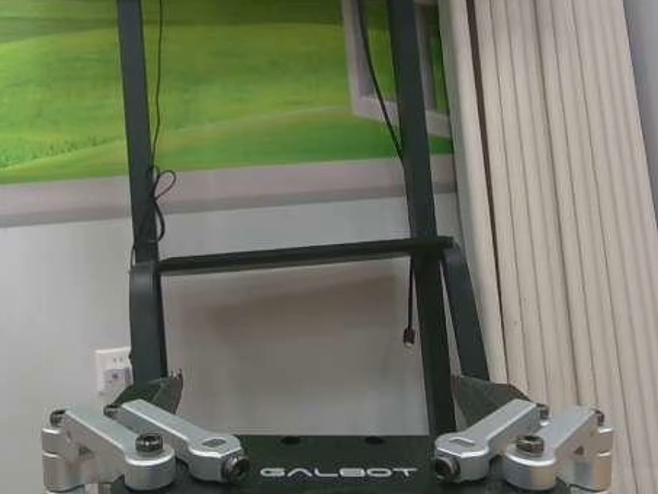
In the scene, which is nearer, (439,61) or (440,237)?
(440,237)

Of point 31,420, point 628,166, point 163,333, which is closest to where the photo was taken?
point 163,333

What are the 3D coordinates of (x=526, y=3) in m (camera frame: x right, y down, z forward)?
(0.380, -0.472, 1.128)

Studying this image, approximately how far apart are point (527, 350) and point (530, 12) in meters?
0.650

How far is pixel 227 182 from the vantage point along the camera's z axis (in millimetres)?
1129

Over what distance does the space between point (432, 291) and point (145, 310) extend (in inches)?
20.65

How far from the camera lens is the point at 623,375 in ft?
3.595

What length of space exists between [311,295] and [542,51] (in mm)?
652

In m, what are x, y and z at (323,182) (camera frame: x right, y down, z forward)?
(-0.014, -0.132, 1.164)

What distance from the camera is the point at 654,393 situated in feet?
3.610

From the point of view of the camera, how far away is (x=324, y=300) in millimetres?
1149

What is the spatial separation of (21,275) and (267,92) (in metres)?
0.604

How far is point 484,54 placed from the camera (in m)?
1.109

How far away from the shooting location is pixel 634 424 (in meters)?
1.088

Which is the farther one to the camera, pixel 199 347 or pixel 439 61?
pixel 439 61

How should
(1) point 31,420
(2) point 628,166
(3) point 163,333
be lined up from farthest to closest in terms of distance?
(2) point 628,166
(1) point 31,420
(3) point 163,333

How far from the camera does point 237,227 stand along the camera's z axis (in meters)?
1.128

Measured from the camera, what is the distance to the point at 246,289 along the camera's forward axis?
1.122 m

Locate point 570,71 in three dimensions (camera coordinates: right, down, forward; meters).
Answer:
(0.462, -0.338, 1.127)

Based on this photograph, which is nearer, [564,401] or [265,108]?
[564,401]

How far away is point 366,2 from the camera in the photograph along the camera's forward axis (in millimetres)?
1205

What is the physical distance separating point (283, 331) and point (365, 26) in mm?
656

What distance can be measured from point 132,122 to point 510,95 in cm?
70.3
